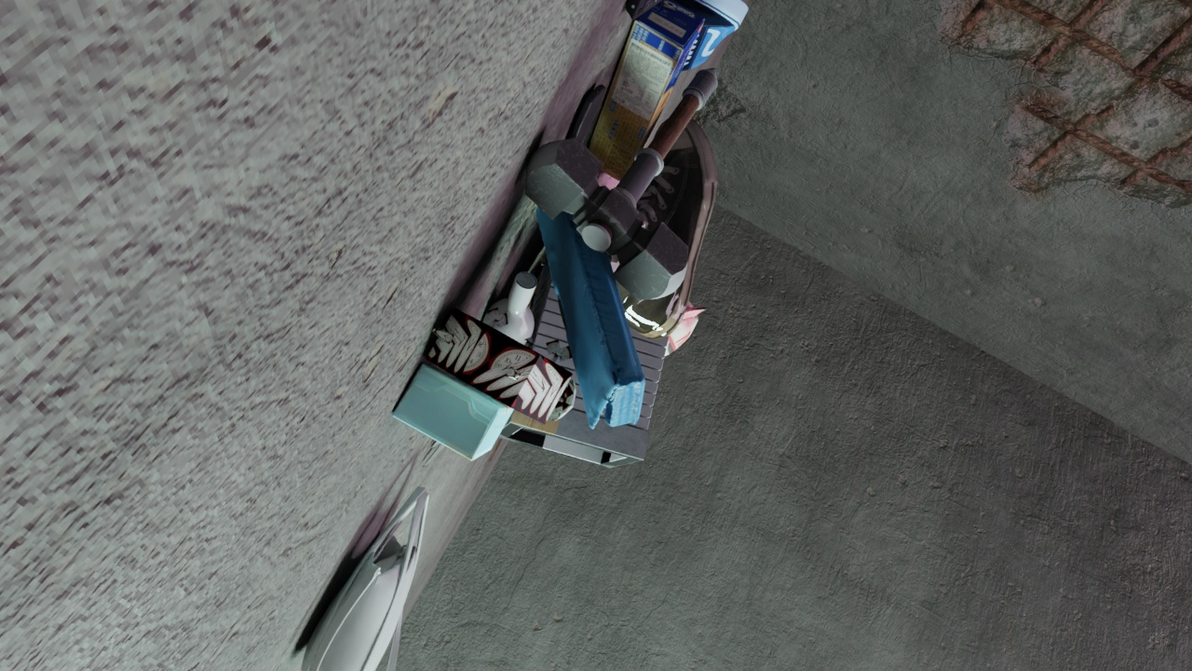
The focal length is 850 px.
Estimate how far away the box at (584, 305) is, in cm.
72.7
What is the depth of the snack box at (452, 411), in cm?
75.6
